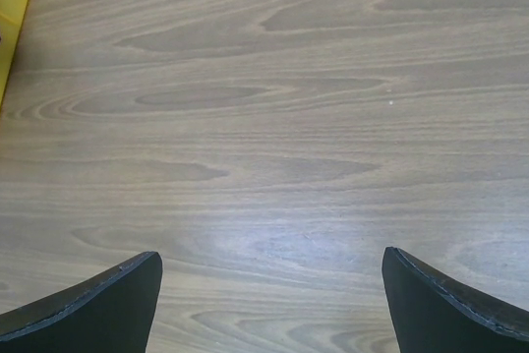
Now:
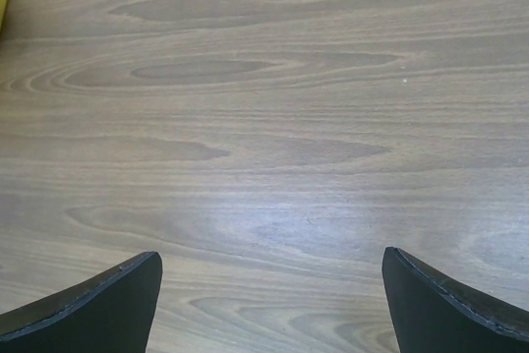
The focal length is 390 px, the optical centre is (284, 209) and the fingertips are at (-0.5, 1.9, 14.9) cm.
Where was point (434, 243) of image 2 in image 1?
[423, 253]
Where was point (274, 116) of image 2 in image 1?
[270, 138]
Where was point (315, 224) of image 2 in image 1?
[310, 238]
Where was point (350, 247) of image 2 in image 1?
[344, 259]
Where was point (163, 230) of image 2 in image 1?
[165, 248]
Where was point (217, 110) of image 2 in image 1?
[216, 133]
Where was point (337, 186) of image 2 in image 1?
[331, 202]
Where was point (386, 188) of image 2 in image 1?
[377, 202]
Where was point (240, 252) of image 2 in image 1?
[239, 266]
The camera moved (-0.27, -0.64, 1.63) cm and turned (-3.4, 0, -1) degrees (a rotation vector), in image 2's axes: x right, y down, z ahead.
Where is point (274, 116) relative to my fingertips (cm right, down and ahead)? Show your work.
Match in image 1: (270, 138)
Lens distortion: small
With the camera's turn undone = (270, 138) rotated by (3.4, 0, 1) degrees = (271, 114)
Shift in x = 271 - 274 = -3 px, too small to triangulate
Estimated depth ~ 32.3 cm
Right of the camera = (x - centre x) * depth / focal length = (274 - 284) * 32.3 / 390 = -0.8 cm
Down from the camera = (y - centre y) * depth / focal length = (116 - 209) * 32.3 / 390 = -7.7 cm
From the fingertips = (right, down, depth) - fingertips = (-0.8, -7.7, 32.3) - (-0.5, 1.9, 14.9) = (-0.3, -9.6, 17.4) cm
Between the fingers? no
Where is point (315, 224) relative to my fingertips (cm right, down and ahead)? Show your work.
Match in image 1: (310, 238)
Lens distortion: small
With the camera's turn undone = (310, 238) rotated by (3.4, 0, 1) degrees = (310, 215)
Shift in y = 215 - 224 = -9 px, too small to triangulate
Estimated depth ~ 29.7 cm
Right of the camera = (x - centre x) * depth / focal length = (315 - 284) * 29.7 / 390 = 2.4 cm
Down from the camera = (y - centre y) * depth / focal length = (224 - 209) * 29.7 / 390 = 1.1 cm
From the fingertips = (right, down, depth) - fingertips = (2.4, 1.1, 29.7) - (-0.5, 1.9, 14.9) = (2.9, -0.8, 14.8) cm
Between the fingers? no
